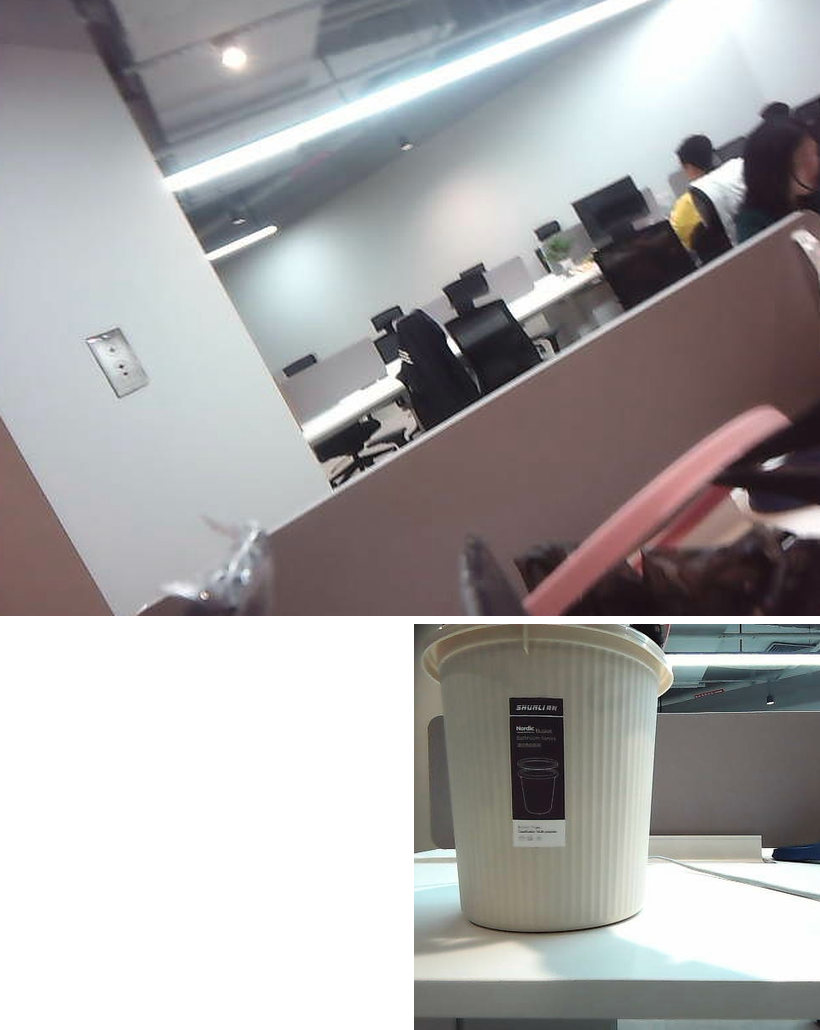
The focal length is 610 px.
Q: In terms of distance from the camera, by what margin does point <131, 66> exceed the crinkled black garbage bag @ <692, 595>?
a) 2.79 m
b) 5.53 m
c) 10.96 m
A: a
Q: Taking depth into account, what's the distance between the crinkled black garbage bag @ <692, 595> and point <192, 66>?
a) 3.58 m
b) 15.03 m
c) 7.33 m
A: a
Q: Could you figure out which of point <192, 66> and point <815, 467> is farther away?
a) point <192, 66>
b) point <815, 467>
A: a
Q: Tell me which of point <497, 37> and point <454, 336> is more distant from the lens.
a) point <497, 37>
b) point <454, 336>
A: a
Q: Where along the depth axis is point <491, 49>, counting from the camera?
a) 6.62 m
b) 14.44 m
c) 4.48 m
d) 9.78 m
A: c
